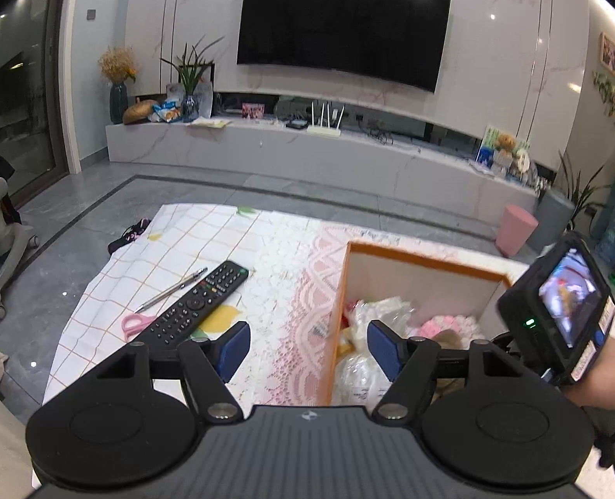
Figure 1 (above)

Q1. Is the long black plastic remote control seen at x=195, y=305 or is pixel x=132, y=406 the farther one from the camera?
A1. The long black plastic remote control seen at x=195, y=305.

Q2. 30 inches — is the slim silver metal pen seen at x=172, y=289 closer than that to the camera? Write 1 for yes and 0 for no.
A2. 1

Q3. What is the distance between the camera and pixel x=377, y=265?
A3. Around 12.7 inches.

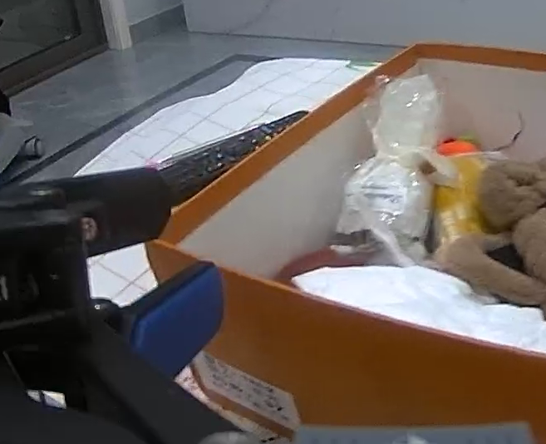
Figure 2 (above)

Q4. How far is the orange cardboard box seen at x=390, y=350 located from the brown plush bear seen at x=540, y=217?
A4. Around 6.4 inches.

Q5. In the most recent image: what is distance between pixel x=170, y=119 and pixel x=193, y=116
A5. Around 1.3 inches.

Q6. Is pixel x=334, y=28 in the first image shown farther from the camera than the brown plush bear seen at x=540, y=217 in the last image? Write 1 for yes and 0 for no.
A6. 1

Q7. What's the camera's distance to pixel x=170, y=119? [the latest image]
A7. Around 28.0 inches.

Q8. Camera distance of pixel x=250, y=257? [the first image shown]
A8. Around 17.7 inches.

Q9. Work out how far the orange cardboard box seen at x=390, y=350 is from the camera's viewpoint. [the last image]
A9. Around 8.9 inches.

